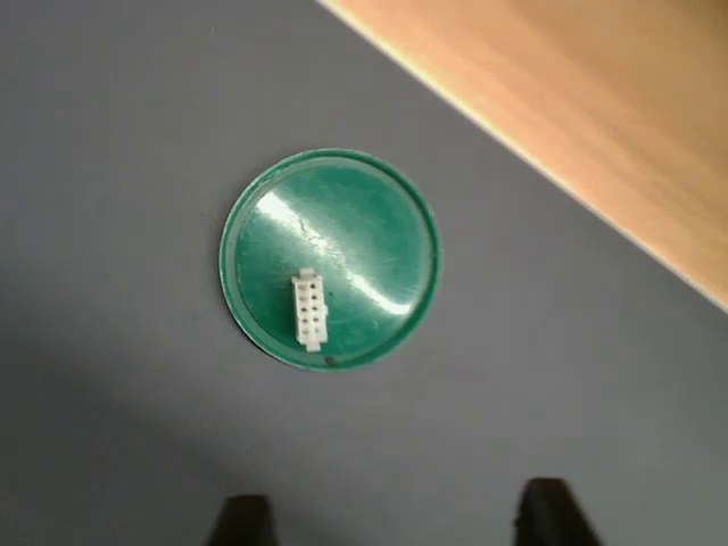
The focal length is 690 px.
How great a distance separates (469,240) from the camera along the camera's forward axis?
0.299 meters

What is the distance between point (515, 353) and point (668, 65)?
0.146 meters

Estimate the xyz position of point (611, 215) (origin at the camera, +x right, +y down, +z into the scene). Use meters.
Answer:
(0.110, -0.025, 0.310)

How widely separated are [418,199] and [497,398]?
0.093 m

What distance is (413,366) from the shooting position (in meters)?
0.295

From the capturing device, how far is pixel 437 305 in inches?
11.68

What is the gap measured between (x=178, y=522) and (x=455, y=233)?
164 millimetres

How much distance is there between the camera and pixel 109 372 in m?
0.274

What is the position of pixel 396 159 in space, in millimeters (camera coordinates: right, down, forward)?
(14, -48, 293)

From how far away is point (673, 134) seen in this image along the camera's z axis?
12.37 inches

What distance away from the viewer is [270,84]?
0.284 metres

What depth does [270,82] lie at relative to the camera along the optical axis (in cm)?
28.4

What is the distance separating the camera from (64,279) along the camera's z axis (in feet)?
0.890

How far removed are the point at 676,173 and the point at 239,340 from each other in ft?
0.681

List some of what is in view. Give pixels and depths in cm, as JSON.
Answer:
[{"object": "green lid", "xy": [375, 226], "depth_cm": 28.9}, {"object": "white terminal", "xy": [308, 308], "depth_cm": 26.8}]
